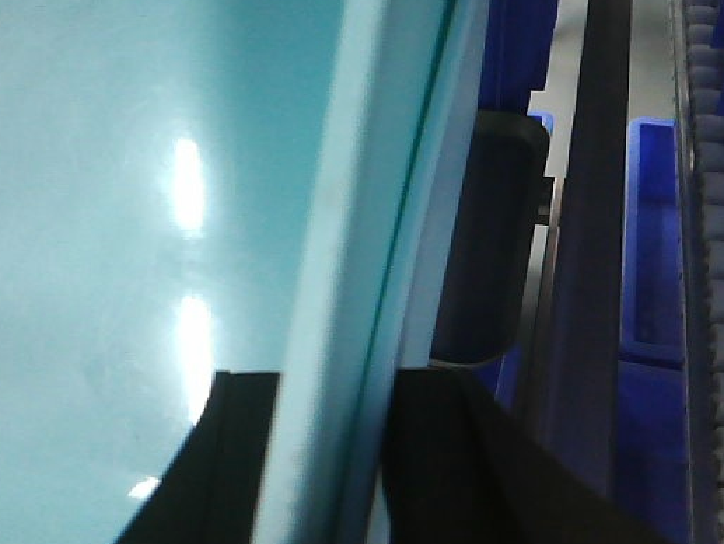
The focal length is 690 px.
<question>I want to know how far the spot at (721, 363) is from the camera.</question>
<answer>about 0.423 m</answer>
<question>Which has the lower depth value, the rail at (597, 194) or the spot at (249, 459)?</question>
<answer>the spot at (249, 459)</answer>
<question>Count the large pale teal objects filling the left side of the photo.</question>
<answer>Just one.</answer>
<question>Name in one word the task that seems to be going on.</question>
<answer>Grasping</answer>
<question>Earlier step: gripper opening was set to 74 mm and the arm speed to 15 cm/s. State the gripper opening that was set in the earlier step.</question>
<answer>The gripper opening was set to 74 mm.</answer>
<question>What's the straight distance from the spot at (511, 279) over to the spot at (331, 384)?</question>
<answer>about 0.412 m</answer>
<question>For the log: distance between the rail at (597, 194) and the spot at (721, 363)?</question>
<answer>about 0.122 m</answer>
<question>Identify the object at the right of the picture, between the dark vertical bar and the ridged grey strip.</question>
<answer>It is a blue plastic bin.</answer>
